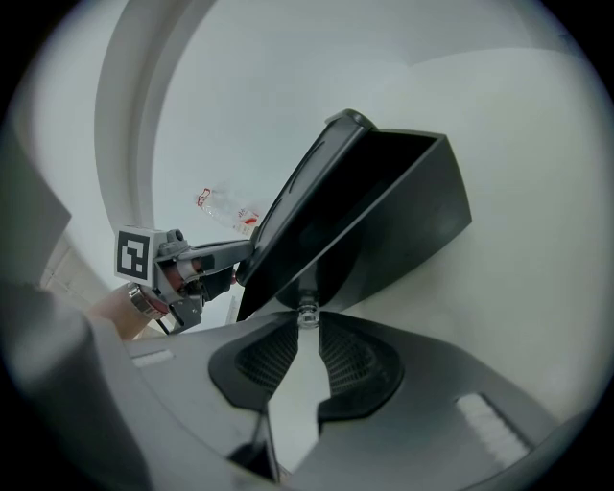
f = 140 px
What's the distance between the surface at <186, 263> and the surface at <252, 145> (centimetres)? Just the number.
37.9
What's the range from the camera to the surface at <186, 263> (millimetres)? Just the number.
146
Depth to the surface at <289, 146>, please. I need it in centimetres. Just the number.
37.2
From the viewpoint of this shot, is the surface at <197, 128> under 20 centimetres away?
No.
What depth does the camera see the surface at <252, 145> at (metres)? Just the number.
0.361
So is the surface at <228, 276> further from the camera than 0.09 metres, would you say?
Yes.
